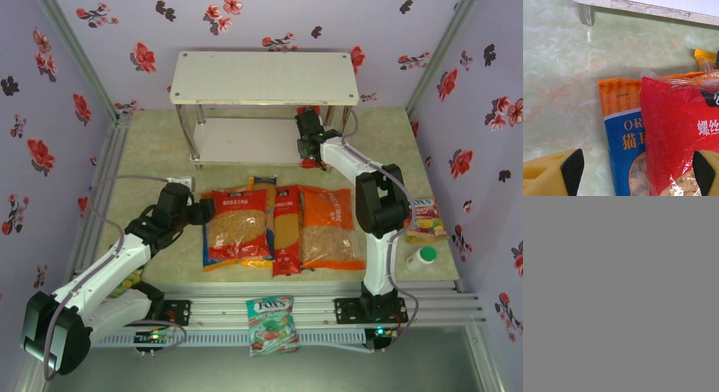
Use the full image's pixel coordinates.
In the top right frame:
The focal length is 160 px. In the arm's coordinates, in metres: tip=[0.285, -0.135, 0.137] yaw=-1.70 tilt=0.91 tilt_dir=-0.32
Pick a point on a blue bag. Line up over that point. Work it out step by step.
Blue bag: pixel (626, 155)
Going straight down, the gripper lands at: (620, 153)
Gap right in the image ~ 0.006 m
Gap up in the image ~ -0.002 m
Image right, in the arm's axes = (cos(yaw), sin(yaw)) = (cos(-1.70), sin(-1.70)) = (-0.129, -0.992)
Image up, in the arm's axes = (-sin(yaw), cos(yaw)) = (0.992, -0.129)
Move = gap right * image right + gap up * image up = 0.006 * (-0.129, -0.992) + (-0.002) * (0.992, -0.129) = (-0.003, -0.006) m
Goal = tip + move = (0.285, -0.135) + (-0.003, -0.006) = (0.282, -0.141) m
Length of the move = sqrt((-0.003)**2 + (-0.006)**2) = 0.007 m
Already lined up (within 0.02 m)? 0.007 < 0.02, so yes
